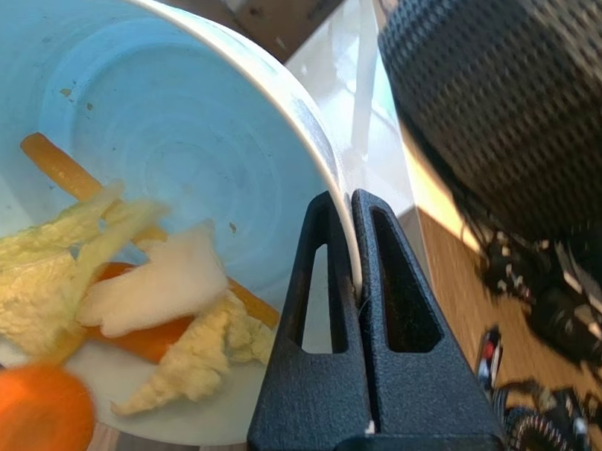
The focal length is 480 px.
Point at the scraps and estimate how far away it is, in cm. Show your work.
Location: (130, 295)
Opposite edges: (6, 236), (247, 361)
Size in the image = sqrt((247 - 6)**2 + (361 - 236)**2) = 271 px
Physical size ~ 8.4 cm
Depth = focal length * physical size / size in the image = 480 * 8.4 / 271 = 14.9 cm
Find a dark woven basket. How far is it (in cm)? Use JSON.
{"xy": [583, 63], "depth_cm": 37.7}
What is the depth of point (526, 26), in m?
0.393
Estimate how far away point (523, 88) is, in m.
0.406
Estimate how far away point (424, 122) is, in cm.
46.8
